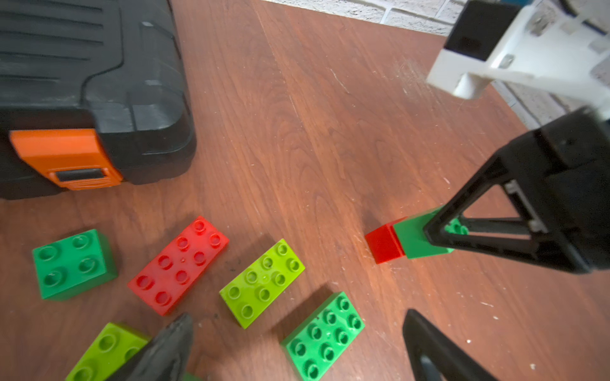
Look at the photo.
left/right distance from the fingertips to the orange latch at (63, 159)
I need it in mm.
145 millimeters to the left, approximately.

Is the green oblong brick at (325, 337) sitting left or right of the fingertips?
Should be right.

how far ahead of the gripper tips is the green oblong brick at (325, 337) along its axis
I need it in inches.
Something like 1.7 inches.

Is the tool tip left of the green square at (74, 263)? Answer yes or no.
no

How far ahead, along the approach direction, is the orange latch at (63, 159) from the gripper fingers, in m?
About 0.064 meters.

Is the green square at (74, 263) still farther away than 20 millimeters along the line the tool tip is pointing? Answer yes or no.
yes

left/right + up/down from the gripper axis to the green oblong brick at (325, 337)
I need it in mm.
You'd move 20 millimeters to the right and 82 millimeters down.

